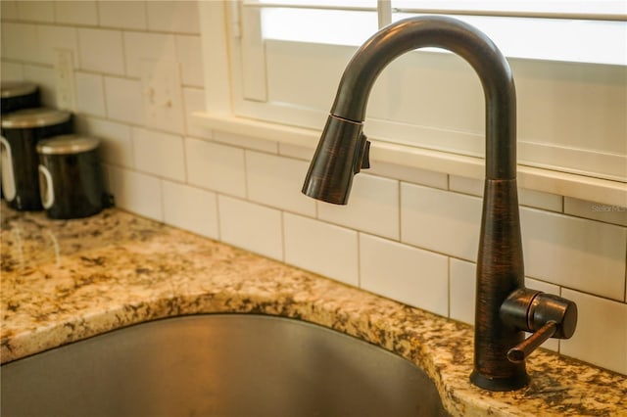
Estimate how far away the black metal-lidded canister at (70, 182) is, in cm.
178.0
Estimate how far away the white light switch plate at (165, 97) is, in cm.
166.0
